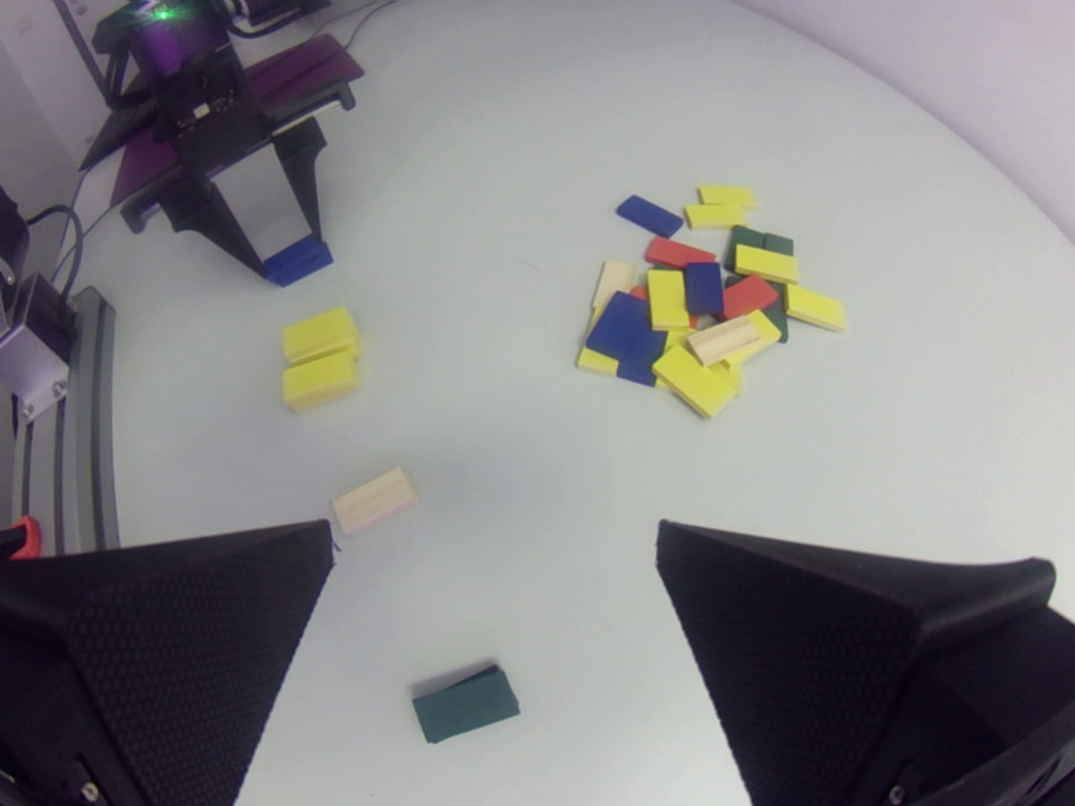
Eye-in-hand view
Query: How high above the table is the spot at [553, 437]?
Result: about 0 mm
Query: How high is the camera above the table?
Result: about 245 mm
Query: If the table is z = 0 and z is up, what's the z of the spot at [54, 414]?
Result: about 38 mm
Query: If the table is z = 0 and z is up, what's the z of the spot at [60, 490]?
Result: about 37 mm
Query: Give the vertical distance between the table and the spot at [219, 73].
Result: about 162 mm
